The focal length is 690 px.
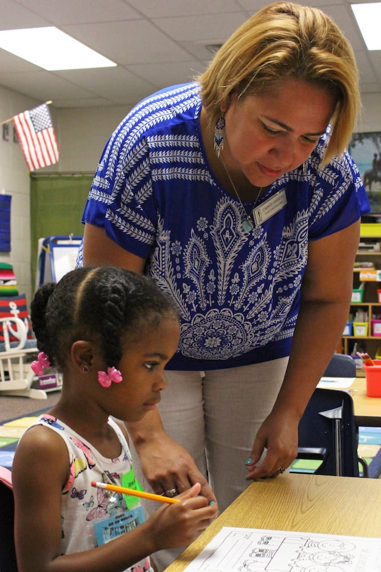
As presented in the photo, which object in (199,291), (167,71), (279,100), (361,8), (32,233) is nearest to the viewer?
(279,100)

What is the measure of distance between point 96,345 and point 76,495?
22 cm

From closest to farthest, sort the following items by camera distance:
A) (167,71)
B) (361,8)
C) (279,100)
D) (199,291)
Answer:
(279,100), (199,291), (361,8), (167,71)

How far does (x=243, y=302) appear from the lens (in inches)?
49.9

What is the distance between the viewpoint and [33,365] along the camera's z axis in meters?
1.16

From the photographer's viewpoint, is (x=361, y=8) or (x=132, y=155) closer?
(x=132, y=155)

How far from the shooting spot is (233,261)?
1244mm

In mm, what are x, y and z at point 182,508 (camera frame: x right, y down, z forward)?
(-10, 286, 887)

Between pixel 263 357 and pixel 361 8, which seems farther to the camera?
pixel 361 8

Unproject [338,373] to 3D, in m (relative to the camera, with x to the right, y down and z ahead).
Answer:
(0.63, 0.37, 2.95)

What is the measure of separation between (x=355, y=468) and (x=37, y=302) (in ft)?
3.76

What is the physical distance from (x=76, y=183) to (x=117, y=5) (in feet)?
10.8

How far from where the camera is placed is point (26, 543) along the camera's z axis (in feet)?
3.09

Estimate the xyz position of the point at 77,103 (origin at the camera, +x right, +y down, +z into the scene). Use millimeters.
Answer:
(-1274, -2067, 7805)

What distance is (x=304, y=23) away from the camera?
3.49 ft

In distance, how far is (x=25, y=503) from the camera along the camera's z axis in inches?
37.2

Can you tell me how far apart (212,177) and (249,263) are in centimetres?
17

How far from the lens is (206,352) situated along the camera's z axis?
4.34ft

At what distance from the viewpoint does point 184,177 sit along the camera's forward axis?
1.20 m

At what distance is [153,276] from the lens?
4.11 feet

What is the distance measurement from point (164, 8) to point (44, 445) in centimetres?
437

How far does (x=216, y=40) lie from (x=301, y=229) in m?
4.68

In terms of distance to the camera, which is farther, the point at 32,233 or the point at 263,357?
the point at 32,233
